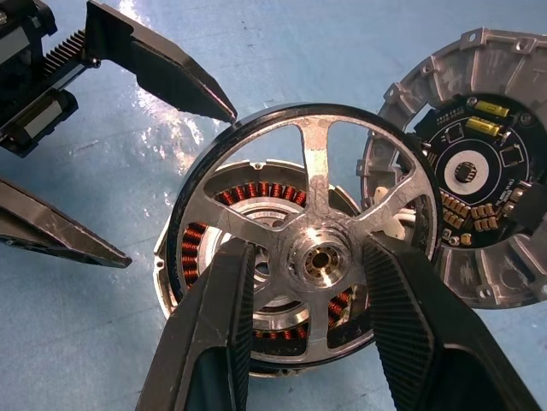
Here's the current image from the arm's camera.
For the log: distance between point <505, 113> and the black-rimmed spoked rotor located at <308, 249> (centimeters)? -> 8.2
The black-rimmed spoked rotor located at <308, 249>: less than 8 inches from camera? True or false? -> True
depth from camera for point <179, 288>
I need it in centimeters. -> 10.2
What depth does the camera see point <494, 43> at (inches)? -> 4.4
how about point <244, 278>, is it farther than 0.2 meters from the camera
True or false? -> False
